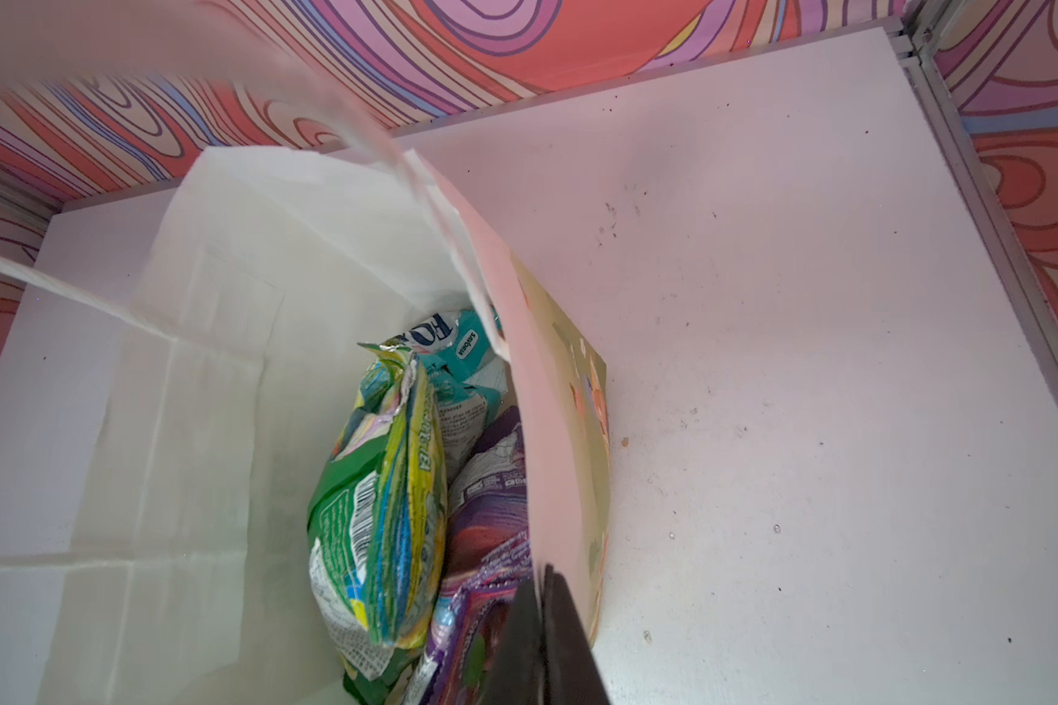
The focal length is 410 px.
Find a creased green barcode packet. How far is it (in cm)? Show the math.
Pixel: (378, 501)
Endpoints: (308, 525), (444, 533)
Apparent span = sqrt((444 - 308)^2 + (533 - 525)^2) = 136 px
Real span: about 6.2 cm
Depth = focal length * real span / apparent span = 410 * 6.2 / 136 = 18.7 cm
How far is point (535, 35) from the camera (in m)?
0.46
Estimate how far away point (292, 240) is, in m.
0.21
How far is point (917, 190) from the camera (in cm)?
36.9
